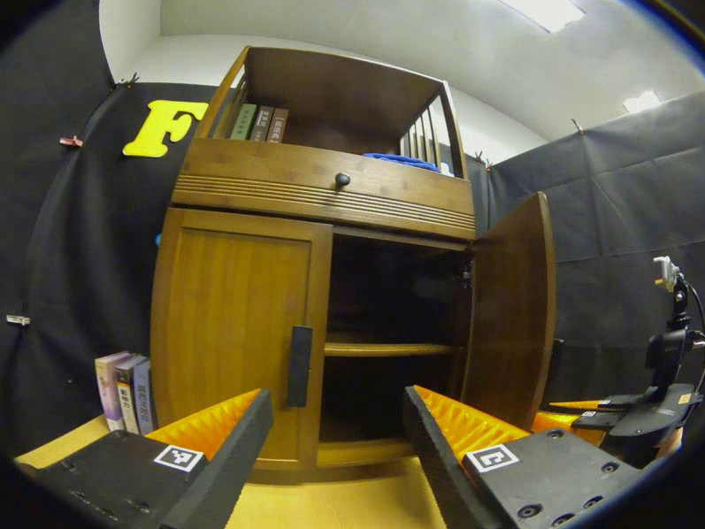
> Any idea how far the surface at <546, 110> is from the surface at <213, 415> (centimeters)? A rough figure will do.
In the real scene, the surface at <546, 110> and the surface at <213, 415> are separated by 317 cm, point to point.
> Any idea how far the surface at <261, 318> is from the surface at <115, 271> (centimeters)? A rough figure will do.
In the real scene, the surface at <261, 318> and the surface at <115, 271> are separated by 63 cm, point to point.
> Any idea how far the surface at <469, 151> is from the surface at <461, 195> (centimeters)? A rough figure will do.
In the real scene, the surface at <469, 151> and the surface at <461, 195> are separated by 128 cm, point to point.
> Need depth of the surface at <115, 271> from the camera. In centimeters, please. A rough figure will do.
Along the camera's viewing axis, the surface at <115, 271> is 64 cm out.
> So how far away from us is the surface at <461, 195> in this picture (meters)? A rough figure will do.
Measured from the camera, the surface at <461, 195> is 0.54 m away.
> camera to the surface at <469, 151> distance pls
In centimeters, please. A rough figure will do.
The range from the camera to the surface at <469, 151> is 153 cm.
